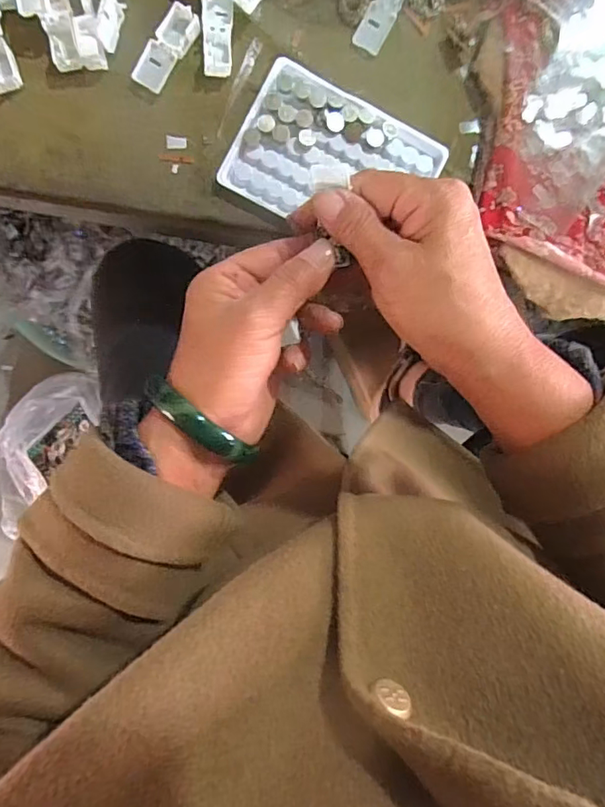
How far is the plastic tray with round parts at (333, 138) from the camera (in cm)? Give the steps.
Endpoints: (264, 80), (438, 176)
Physical size ~ 13.2 cm
Size in the image = sqrt((438 - 264)**2 + (176 - 80)**2) = 199 px
Focal length ~ 500 px
Depth = focal length * physical size / size in the image = 500 * 13.2 / 199 = 33.2 cm
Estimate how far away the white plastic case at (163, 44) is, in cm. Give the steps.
Endpoints: (191, 7), (140, 85)
Physical size ~ 5.9 cm
Size in the image = sqrt((191 - 140)**2 + (85 - 7)**2) = 93 px
Depth = focal length * physical size / size in the image = 500 * 5.9 / 93 = 31.7 cm
